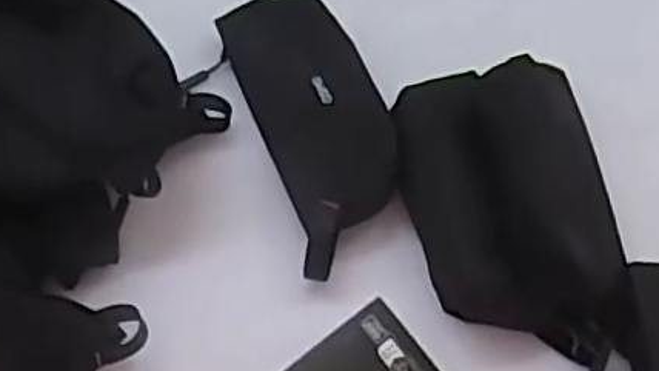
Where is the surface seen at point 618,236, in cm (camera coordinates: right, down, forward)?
(19.7, 3.5, 62.3)

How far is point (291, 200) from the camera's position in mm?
637

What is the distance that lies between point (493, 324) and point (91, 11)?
0.33 metres

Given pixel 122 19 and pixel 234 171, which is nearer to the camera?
pixel 122 19

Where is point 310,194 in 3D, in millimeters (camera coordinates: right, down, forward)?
(-14, 6, 632)

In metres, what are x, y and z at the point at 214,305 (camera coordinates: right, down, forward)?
(-0.078, 0.082, 0.608)

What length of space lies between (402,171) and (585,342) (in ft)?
0.53

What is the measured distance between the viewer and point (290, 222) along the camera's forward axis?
0.63m

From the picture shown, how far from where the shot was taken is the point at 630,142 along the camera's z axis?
0.66 metres

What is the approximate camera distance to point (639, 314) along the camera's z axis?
0.56m

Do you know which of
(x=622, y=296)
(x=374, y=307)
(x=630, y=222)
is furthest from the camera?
(x=630, y=222)

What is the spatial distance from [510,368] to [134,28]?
331mm

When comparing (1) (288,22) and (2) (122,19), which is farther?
(1) (288,22)

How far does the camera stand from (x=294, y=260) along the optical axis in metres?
0.62

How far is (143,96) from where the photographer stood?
57.3 cm

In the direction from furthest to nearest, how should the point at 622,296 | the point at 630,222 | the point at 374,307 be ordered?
1. the point at 630,222
2. the point at 622,296
3. the point at 374,307

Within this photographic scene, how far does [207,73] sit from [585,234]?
0.987 ft

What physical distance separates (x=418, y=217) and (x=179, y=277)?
169 millimetres

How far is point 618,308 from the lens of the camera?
1.867 feet

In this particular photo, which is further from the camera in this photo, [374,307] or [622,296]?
[622,296]

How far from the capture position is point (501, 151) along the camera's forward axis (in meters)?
0.60

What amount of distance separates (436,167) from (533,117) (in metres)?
0.08

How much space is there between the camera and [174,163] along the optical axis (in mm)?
651
